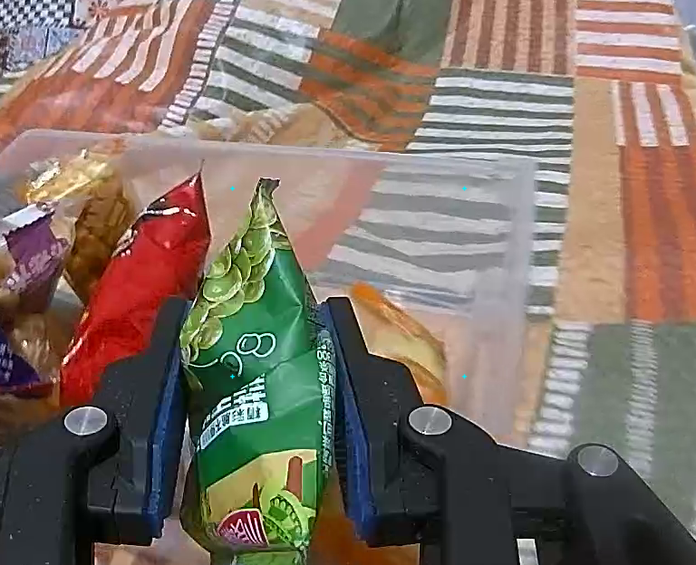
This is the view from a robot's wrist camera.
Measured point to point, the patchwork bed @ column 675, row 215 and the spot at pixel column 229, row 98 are 33.7 centimeters apart.
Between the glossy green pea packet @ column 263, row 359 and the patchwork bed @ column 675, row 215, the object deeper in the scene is the patchwork bed.
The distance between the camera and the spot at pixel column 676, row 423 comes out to 18.3 centimeters.
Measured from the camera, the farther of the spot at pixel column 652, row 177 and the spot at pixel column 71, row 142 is the spot at pixel column 652, row 177.
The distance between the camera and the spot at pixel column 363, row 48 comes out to 45.4 centimeters.
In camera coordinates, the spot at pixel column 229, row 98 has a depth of 42.4 centimeters.
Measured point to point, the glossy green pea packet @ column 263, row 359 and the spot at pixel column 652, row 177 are 31.3 centimeters apart.
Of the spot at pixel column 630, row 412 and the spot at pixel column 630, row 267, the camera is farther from the spot at pixel column 630, row 267.
